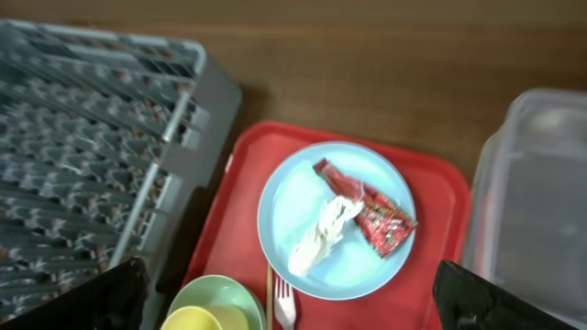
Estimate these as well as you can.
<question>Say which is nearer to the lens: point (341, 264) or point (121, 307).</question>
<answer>Point (121, 307)</answer>
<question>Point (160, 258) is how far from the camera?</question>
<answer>375 mm</answer>
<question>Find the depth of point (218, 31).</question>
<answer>510 mm</answer>
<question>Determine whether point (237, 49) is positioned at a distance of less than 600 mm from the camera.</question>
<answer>Yes</answer>
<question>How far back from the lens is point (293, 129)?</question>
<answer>403 mm</answer>
